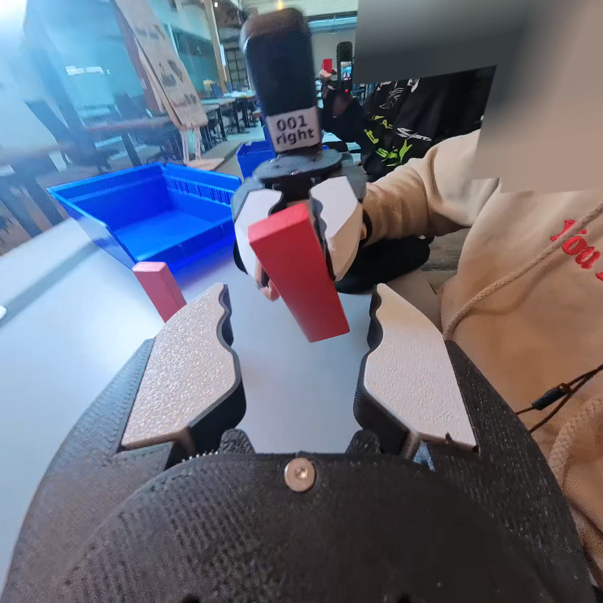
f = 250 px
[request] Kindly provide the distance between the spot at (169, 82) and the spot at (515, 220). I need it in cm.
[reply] Around 118.9 cm, point to point.
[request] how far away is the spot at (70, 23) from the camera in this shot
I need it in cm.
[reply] About 352.5 cm from the camera.
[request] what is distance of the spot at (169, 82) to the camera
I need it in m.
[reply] Maybe 0.906 m.
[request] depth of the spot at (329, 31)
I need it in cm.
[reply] Around 498.4 cm.
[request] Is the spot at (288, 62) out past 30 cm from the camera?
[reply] No.
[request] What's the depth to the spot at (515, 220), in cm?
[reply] Maybe 21.6 cm.
